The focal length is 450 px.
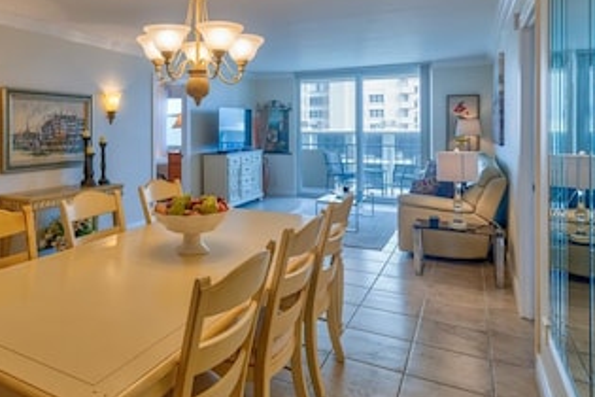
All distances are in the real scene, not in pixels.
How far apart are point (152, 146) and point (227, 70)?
2.26 m

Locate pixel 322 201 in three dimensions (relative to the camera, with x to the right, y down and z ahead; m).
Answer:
(0.24, -0.01, 5.92)

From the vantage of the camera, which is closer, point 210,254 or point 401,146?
point 210,254

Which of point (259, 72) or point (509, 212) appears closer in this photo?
point (509, 212)

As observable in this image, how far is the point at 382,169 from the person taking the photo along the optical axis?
8602mm

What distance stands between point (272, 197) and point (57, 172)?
495cm

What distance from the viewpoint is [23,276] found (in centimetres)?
166

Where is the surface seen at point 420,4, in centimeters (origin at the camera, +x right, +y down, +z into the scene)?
(104, -173, 401)

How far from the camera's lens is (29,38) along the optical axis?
369cm

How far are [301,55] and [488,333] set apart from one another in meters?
4.47

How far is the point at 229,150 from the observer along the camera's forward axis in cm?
765

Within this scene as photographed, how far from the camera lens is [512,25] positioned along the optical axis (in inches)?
153

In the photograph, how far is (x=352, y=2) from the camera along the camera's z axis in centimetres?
379

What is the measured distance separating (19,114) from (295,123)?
18.6 ft

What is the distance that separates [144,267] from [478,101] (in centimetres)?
705

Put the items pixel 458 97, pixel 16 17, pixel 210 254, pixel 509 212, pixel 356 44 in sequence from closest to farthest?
pixel 210 254 < pixel 16 17 < pixel 509 212 < pixel 356 44 < pixel 458 97

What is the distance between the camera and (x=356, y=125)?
8478 mm

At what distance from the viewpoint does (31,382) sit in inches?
40.7

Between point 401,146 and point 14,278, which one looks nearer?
point 14,278

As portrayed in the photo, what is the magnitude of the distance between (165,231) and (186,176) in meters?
4.38

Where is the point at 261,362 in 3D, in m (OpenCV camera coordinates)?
(-0.17, 0.61, 1.83)

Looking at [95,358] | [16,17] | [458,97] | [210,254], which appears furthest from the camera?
[458,97]

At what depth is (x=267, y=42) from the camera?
5394 mm
